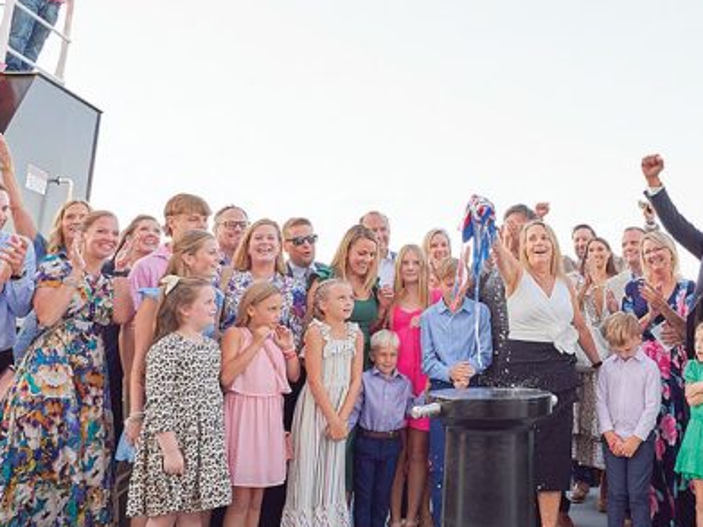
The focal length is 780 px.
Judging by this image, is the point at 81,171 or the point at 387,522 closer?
the point at 387,522

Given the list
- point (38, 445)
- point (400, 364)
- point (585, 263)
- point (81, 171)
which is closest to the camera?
point (38, 445)

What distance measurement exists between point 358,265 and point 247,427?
1.28 metres

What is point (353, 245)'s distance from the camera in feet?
16.5

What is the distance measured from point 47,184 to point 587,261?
4.81m

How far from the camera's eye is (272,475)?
4193 mm

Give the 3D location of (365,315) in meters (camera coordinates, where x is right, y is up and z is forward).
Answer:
(0.14, -0.32, 5.11)

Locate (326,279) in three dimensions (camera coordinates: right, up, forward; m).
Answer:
(-0.11, -0.08, 4.89)

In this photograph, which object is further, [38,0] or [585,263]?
[38,0]

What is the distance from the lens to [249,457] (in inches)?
165

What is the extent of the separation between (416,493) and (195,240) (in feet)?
7.02

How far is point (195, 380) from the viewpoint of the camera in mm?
4009

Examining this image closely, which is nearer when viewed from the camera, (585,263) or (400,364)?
(400,364)

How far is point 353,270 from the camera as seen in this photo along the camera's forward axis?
16.5ft

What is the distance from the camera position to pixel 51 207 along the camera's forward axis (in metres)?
7.63

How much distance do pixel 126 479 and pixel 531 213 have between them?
3129mm

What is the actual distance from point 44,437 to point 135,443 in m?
0.41

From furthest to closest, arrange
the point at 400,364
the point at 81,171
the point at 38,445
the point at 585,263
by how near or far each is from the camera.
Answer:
the point at 81,171
the point at 585,263
the point at 400,364
the point at 38,445

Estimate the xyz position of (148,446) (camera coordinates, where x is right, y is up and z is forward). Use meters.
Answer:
(-0.88, -0.82, 3.94)

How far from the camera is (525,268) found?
14.9 feet

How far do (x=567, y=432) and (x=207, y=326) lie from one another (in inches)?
80.3

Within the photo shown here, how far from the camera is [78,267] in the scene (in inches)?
170

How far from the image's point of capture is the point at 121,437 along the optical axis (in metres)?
4.47
